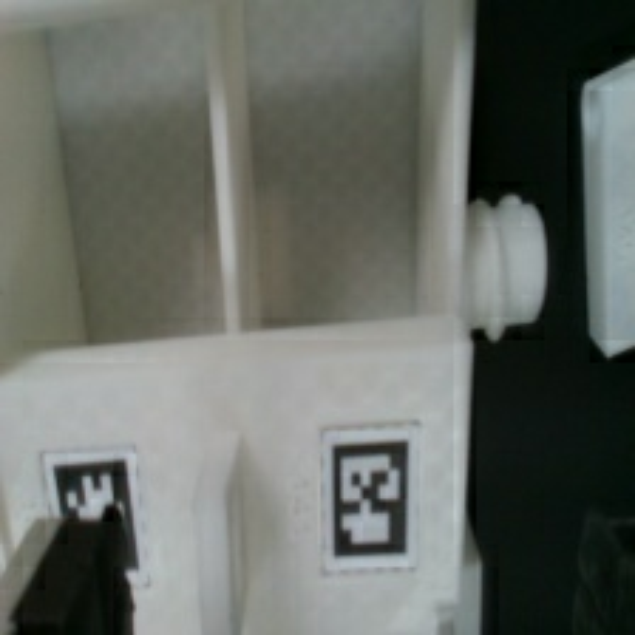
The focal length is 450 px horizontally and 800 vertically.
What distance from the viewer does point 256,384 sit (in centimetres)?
11.6

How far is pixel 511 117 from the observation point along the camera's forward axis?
6.15 inches

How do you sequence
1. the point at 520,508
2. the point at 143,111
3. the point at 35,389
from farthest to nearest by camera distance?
1. the point at 520,508
2. the point at 143,111
3. the point at 35,389

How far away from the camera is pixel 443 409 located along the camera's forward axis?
0.382 ft

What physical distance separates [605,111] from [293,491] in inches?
4.76

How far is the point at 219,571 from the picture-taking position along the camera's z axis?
106 millimetres

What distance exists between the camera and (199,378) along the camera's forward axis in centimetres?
11.6

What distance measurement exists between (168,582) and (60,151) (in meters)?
0.093

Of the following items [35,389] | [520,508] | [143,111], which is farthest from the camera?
[520,508]

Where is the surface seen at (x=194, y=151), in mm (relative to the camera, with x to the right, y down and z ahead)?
(-45, -32, 157)

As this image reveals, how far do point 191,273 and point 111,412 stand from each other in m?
0.053

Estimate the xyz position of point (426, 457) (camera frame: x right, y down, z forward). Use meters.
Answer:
(0.028, 0.022, 0.119)

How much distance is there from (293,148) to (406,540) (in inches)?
3.25

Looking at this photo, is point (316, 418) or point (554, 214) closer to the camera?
point (316, 418)

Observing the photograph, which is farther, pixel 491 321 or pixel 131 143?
pixel 131 143

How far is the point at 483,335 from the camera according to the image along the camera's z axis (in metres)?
0.173

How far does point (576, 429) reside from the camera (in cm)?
18.1

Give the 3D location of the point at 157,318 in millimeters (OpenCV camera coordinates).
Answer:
(-62, 1, 169)

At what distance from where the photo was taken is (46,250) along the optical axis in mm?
153

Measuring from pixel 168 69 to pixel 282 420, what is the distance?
82mm

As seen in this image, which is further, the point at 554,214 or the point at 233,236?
the point at 554,214

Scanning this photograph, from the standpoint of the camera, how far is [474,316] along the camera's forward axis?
0.431 feet

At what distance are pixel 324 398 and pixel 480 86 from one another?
8.6 centimetres
